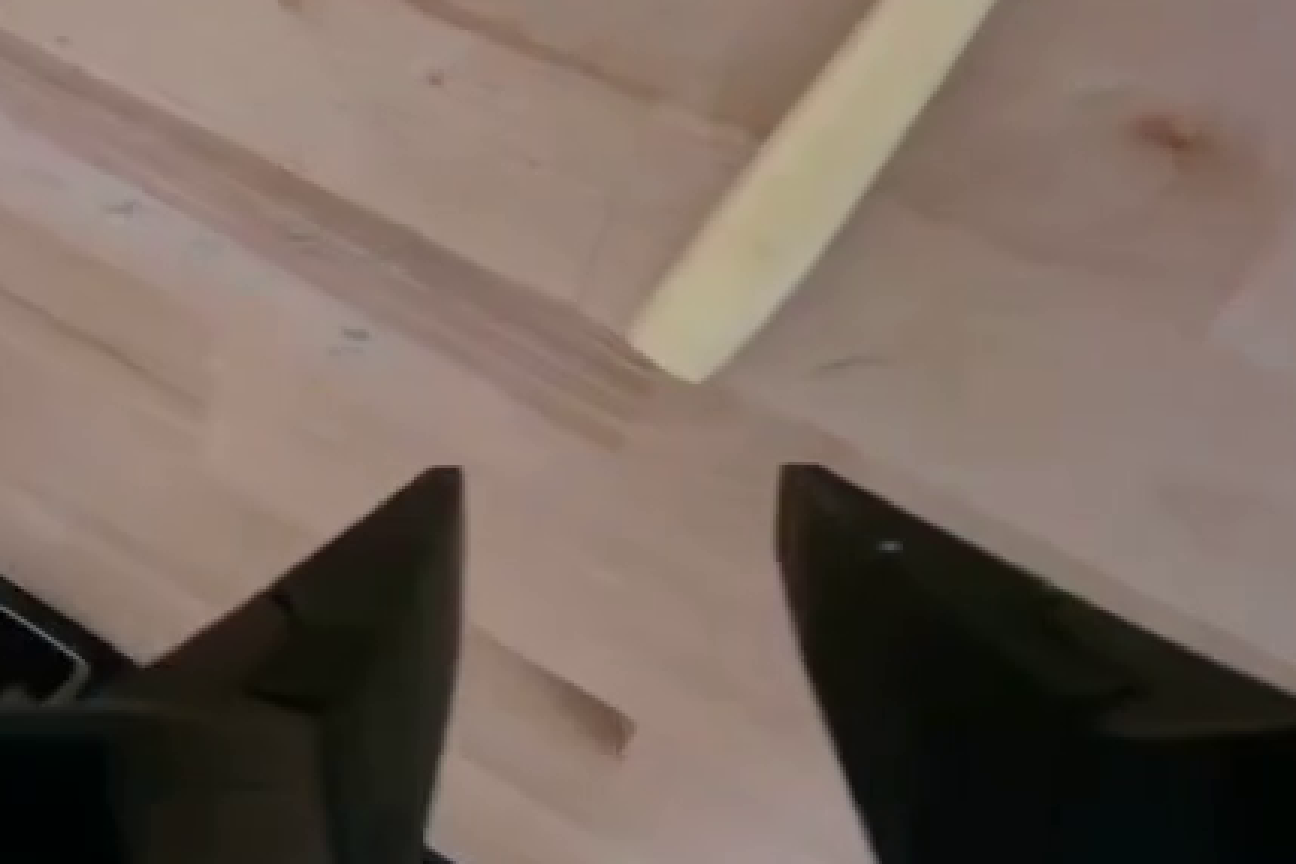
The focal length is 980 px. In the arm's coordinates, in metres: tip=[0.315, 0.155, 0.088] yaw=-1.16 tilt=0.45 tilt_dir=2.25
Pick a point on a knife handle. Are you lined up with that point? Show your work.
Knife handle: at (777, 216)
Where the gripper would land: (770, 258)
Gap right in the picture ≈ 0.000 m
Gap up in the picture ≈ 0.008 m
Picture right, in the arm's axes = (cos(yaw), sin(yaw)) = (cos(-1.16), sin(-1.16)) = (0.399, -0.917)
Picture up, in the arm's axes = (-sin(yaw), cos(yaw)) = (0.917, 0.399)
Move = gap right * picture right + gap up * picture up = 0.000 * (0.399, -0.917) + 0.008 * (0.917, 0.399) = (0.007, 0.003) m
Goal = tip + move = (0.315, 0.155) + (0.007, 0.003) = (0.322, 0.158) m
Length of the move = sqrt(0.007^2 + 0.003^2) = 0.008 m
Lined up (within 0.02 m)? 0.008 < 0.02, so yes
